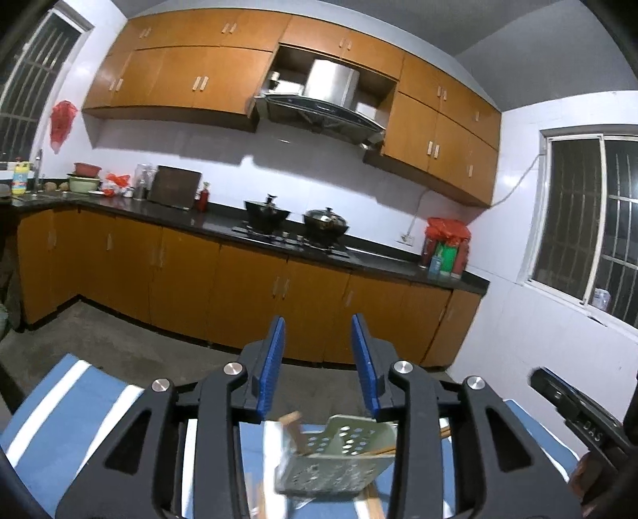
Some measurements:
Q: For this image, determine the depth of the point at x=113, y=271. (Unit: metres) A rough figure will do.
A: 1.18 metres from the camera.
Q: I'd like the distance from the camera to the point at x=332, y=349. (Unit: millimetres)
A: The point at x=332, y=349 sits about 1539 millimetres away.
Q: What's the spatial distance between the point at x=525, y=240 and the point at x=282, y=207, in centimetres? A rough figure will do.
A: About 189 centimetres, straight-line.
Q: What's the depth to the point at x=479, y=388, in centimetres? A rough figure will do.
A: Approximately 6 centimetres.
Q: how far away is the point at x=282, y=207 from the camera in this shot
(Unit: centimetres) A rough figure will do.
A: Roughly 183 centimetres.
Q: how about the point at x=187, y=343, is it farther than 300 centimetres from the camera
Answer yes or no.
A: No
